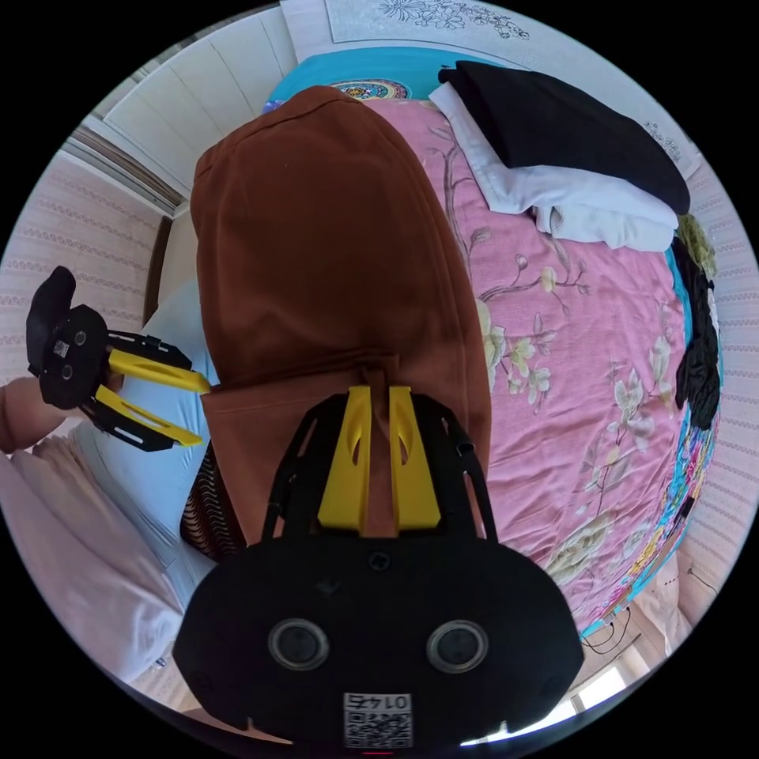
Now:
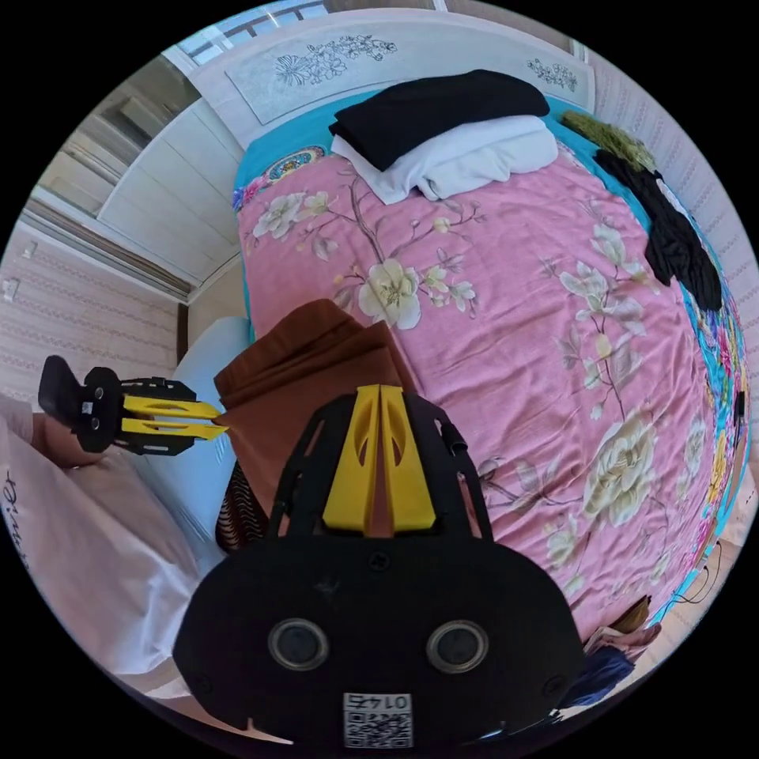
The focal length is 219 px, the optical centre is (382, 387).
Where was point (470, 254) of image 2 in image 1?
[562, 333]
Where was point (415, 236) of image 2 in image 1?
[518, 282]
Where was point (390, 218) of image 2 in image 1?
[494, 236]
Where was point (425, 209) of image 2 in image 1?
[536, 244]
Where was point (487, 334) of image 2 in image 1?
[537, 431]
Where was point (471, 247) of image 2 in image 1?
[566, 325]
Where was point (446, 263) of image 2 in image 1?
[538, 339]
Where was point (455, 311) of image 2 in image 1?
[524, 403]
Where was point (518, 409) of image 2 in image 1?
[530, 503]
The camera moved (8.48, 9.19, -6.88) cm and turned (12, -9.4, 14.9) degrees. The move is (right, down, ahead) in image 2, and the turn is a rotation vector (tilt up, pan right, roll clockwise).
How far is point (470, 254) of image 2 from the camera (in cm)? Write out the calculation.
Match in image 1: (562, 333)
Lens distortion: too large to triangulate
Depth by eye ≈ 22.2 cm
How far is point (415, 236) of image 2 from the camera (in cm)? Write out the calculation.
Match in image 1: (518, 282)
Lens distortion: too large to triangulate
Depth by eye ≈ 23.2 cm
